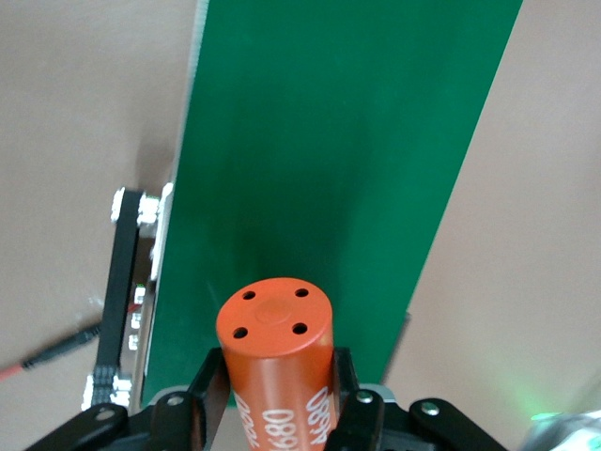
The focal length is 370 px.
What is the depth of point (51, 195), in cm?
21.3
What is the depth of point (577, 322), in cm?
40.6
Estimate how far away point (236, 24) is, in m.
0.150
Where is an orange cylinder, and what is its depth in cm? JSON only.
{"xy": [274, 324], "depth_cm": 13.5}
